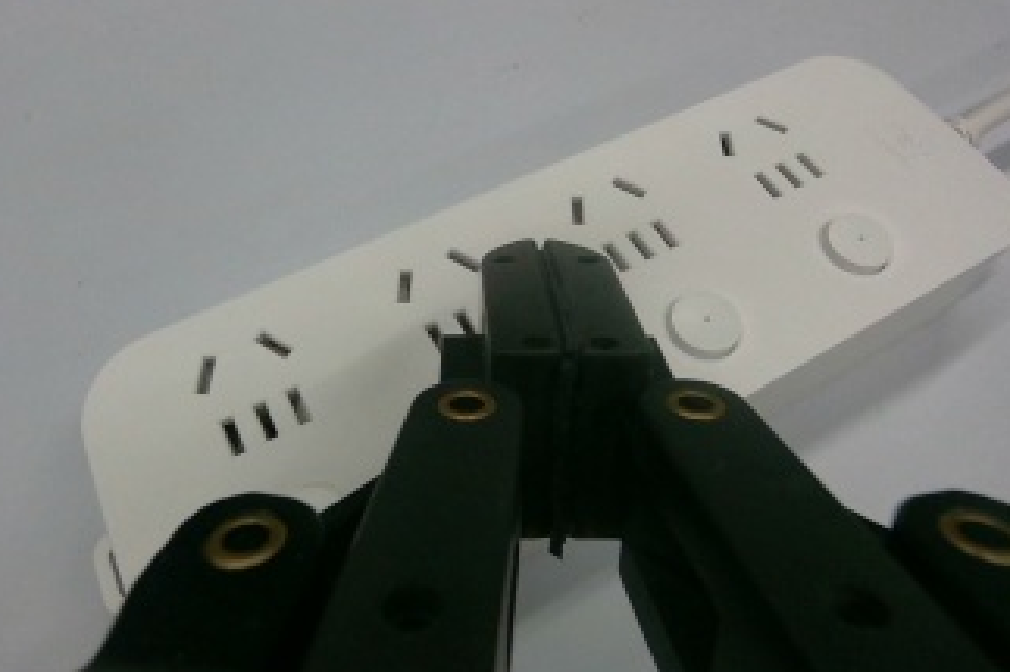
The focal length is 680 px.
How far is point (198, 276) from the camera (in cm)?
17.7
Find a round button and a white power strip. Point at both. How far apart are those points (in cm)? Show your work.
Round button: at (705, 323), depth ≈ 13.6 cm
White power strip: at (795, 214), depth ≈ 15.2 cm
Gap across the image ≈ 3.6 cm
Depth gap = 15.2 − 13.6 = 1.6 cm
Total distance = √(gap across the image² + depth gap²) = √(3.6² + 1.6²) = 3.9 cm
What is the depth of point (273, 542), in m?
0.062
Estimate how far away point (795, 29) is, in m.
0.230
